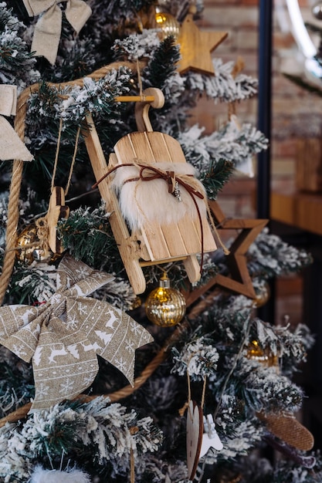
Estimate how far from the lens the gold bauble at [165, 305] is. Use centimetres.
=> Depth: 91.9 centimetres.
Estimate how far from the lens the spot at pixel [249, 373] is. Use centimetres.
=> Depth: 95.6 centimetres.
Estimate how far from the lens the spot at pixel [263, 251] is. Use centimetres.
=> Depth: 115.7 centimetres.
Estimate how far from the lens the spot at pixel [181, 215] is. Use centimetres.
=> Depth: 86.7 centimetres.
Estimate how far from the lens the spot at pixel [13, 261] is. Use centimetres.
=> Depth: 86.3 centimetres.
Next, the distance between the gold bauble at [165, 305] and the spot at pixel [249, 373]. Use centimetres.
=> They're about 14.3 centimetres apart.
